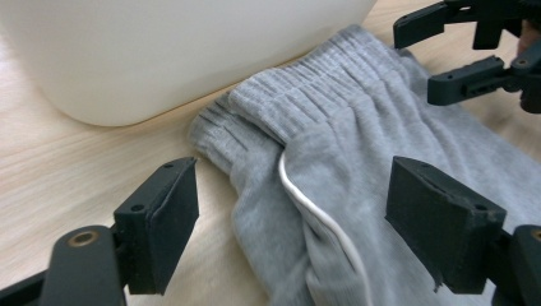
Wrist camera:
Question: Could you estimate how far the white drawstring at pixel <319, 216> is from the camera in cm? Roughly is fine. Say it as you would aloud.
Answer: Nine centimetres

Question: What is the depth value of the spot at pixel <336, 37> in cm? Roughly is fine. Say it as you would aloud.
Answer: Nineteen centimetres

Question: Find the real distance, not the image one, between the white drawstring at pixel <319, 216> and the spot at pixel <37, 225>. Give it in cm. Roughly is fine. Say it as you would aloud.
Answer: Twelve centimetres

